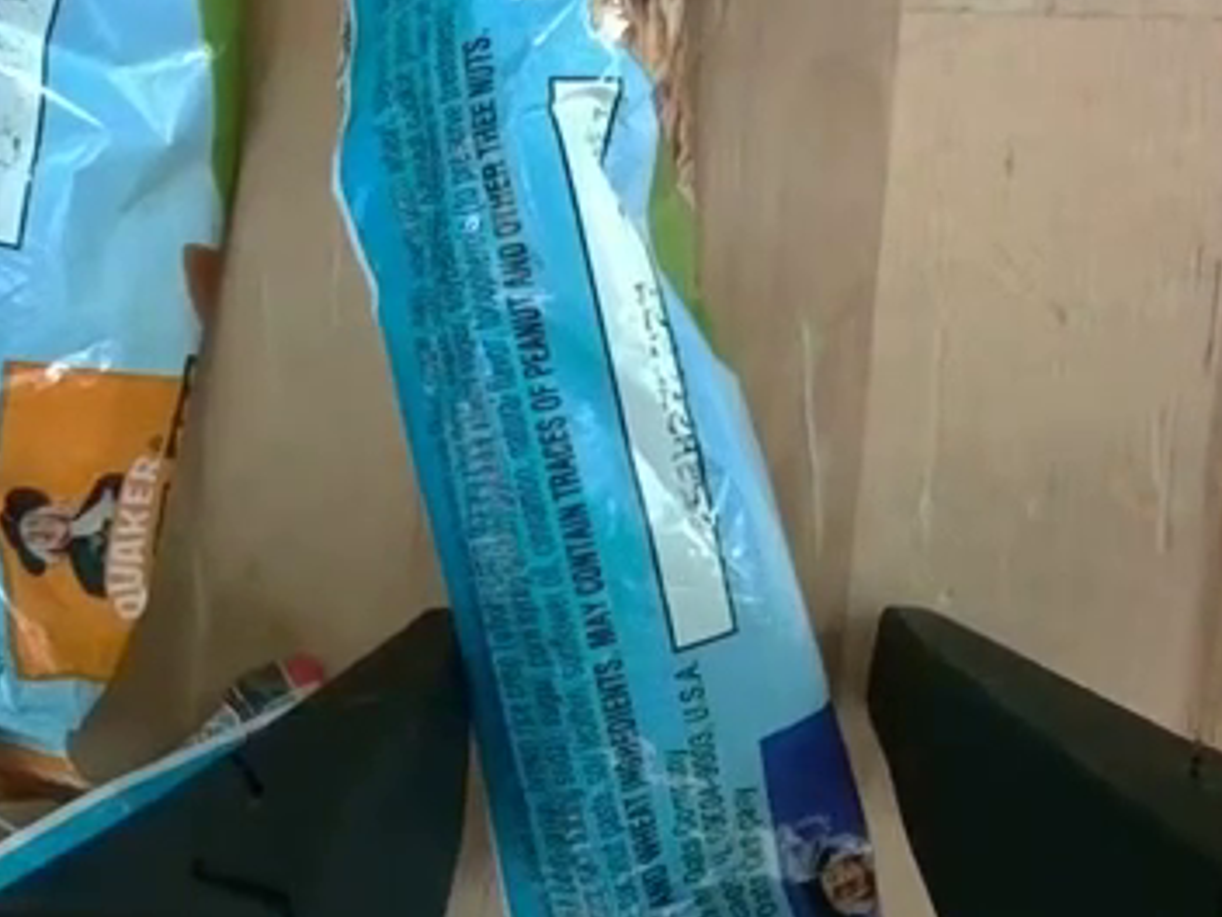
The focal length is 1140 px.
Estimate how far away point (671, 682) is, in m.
0.085
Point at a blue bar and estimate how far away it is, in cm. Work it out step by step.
Position in the image: (602, 515)
Opposite edges: (431, 529), (760, 459)
Span in the image = sqrt((760 - 431)**2 + (529 - 459)**2) = 336 px
True span ~ 2.6 cm
Depth = focal length * true span / span in the image = 1140 * 2.6 / 336 = 8.8 cm
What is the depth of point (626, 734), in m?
0.085
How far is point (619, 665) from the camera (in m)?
0.085
